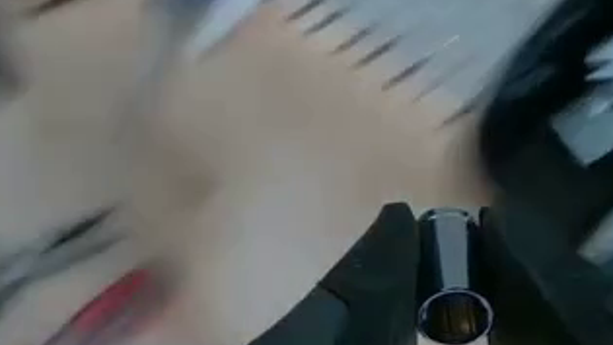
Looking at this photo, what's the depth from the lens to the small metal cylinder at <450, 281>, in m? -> It's roughly 0.087 m from the lens.
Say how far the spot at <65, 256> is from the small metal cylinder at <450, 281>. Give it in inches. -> It's about 14.4 in.
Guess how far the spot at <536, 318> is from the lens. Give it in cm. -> It's about 7.2 cm away.
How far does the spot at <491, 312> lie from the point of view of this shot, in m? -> It's about 0.088 m away.
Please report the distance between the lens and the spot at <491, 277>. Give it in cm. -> Maybe 8.9 cm.
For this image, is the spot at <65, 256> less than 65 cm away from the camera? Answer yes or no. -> Yes
